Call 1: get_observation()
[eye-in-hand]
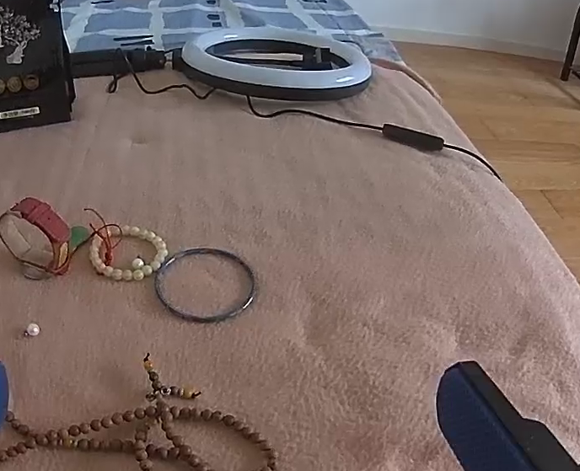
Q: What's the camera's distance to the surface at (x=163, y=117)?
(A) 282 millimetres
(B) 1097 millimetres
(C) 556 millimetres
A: (C)
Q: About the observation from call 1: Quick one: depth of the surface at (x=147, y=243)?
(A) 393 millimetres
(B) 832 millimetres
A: (A)
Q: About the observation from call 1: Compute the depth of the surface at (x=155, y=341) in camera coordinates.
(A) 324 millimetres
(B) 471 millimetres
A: (A)
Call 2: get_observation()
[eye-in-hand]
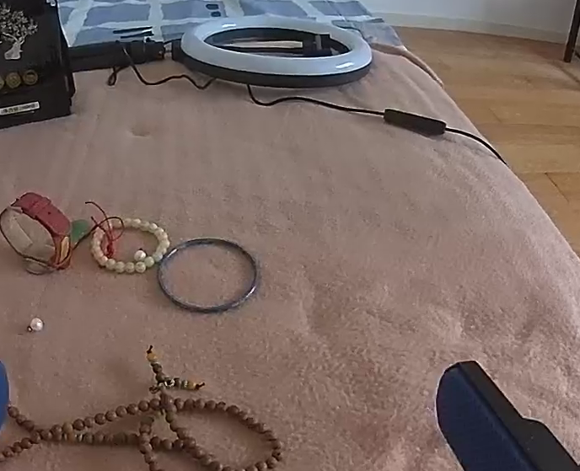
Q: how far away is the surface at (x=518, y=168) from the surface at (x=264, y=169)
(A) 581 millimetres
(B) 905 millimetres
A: (B)
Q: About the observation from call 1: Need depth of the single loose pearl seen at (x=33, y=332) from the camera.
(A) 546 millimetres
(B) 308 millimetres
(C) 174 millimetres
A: (B)
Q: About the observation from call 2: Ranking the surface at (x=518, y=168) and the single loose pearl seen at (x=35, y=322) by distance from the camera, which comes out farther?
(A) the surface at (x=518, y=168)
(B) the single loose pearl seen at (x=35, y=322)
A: (A)
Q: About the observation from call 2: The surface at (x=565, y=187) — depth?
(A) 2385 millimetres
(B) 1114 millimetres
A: (B)
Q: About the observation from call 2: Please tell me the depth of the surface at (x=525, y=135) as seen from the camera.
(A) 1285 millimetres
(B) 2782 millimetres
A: (A)
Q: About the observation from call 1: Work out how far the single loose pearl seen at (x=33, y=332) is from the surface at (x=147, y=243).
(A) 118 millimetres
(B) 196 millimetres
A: (A)
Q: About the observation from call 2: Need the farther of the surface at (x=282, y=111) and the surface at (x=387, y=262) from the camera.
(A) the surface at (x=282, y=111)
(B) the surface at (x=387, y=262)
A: (A)
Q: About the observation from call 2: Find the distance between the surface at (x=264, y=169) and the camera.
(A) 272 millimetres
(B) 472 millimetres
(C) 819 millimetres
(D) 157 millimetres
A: (B)
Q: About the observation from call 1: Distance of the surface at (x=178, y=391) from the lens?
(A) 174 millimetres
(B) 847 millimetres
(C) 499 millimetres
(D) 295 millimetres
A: (D)
